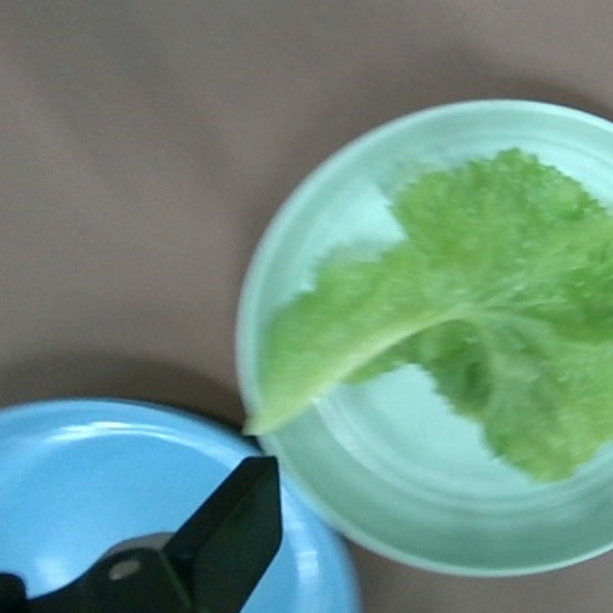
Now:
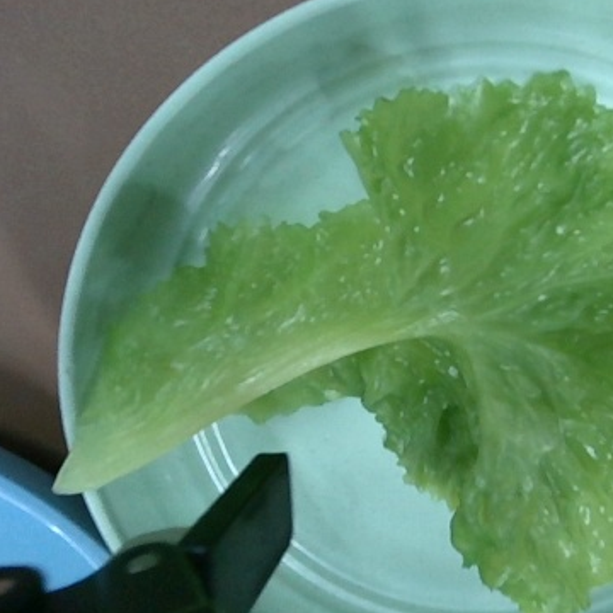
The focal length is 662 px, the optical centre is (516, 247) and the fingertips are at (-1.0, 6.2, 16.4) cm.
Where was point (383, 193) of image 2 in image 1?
[416, 236]
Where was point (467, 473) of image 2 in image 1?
[486, 401]
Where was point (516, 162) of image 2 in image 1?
[495, 207]
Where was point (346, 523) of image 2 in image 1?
[416, 444]
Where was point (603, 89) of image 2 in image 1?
[542, 155]
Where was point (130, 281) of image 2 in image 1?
[274, 308]
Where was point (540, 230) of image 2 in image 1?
[514, 246]
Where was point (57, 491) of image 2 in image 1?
[246, 434]
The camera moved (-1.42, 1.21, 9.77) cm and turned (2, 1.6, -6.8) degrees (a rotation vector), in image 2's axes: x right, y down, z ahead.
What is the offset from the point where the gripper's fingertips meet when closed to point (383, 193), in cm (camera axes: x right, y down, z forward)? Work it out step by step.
In image 1: (416, 236)
Lens distortion: small
Corrected for the turn = (416, 236) rotated by (-2, -1.6, 6.8) degrees = (398, 246)
Disparity in y = 246 − 193 = 53 px
Pixels from centre = 246 − 247 = -1 px
Depth = (focal length × move down − pixels from centre × move ahead) ÷ disparity = (662 × 1.21 − (-1) × 9.77) ÷ 53 = (801.02 − (-9.77)) ÷ 53 = 810.79 ÷ 53 = 15.3 cm
Right of the camera = (x − centre x) × depth ÷ focal length = (383 − 516) × 15.3 ÷ 662 = -3.1 cm
Down from the camera = (y − centre y) × depth ÷ focal length = (193 − 247) × 15.3 ÷ 662 = -1.2 cm
Offset = (right, down, depth) − fingertips = (-3.1, -1.2, 15.3) − (-1.0, 6.2, 16.4) = (-2.1, -7.4, -1.1) cm
Between the fingers? no
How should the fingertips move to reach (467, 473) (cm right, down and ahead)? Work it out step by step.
In image 1: (486, 401)
Lens distortion: small
Corrected for the turn = (486, 401) rotated by (-2, -1.6, 6.8) degrees = (448, 420)
Disparity in y = 420 − 473 = -53 px
Pixels from centre = 420 − 247 = 173 px
Depth = (focal length × move down − pixels from centre × move ahead) ÷ disparity = (662 × 1.21 − 173 × 9.77) ÷ (-53) = (801.02 − 1690.21) ÷ (-53) = -889.19 ÷ (-53) = 16.8 cm
Right of the camera = (x − centre x) × depth ÷ focal length = (467 − 516) × 16.8 ÷ 662 = -1.2 cm
Down from the camera = (y − centre y) × depth ÷ focal length = (473 − 247) × 16.8 ÷ 662 = 5.7 cm
Offset = (right, down, depth) − fingertips = (-1.2, 5.7, 16.8) − (-1.0, 6.2, 16.4) = (-0.2, -0.5, 0.4) cm
Between the fingers? yes
